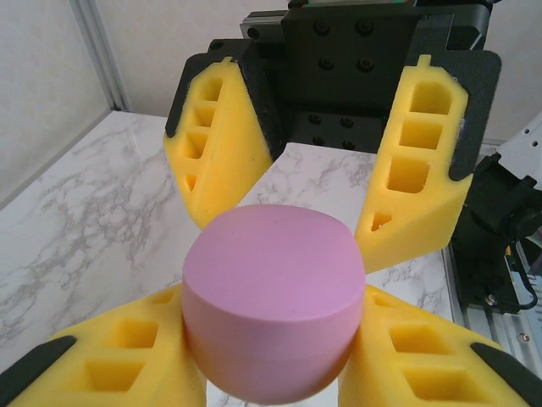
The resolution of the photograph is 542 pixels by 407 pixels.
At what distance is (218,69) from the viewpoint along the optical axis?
0.418 feet

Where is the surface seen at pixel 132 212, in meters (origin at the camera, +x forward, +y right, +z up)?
(0.544, -0.223, -0.015)

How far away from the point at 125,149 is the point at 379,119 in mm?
628

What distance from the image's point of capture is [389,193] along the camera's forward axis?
0.091 meters

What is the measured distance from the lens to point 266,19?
14.2 cm

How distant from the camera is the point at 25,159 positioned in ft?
2.031

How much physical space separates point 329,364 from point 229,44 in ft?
0.395

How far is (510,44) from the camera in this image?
0.574m

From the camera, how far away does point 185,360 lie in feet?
0.226

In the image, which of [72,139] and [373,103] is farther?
[72,139]

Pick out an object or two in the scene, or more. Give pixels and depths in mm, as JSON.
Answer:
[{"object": "case", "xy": [271, 297], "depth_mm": 65}]

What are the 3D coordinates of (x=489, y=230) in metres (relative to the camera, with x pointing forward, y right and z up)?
(0.431, 0.289, -0.035)

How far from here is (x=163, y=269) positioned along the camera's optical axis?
466mm

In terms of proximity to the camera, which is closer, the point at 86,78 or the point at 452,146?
the point at 452,146

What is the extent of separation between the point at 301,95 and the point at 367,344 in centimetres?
11.8

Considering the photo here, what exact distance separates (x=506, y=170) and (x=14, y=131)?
76.6 centimetres

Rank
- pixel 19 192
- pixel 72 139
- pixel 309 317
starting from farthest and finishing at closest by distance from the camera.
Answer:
pixel 72 139, pixel 19 192, pixel 309 317

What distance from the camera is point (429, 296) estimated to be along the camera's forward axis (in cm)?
43.6
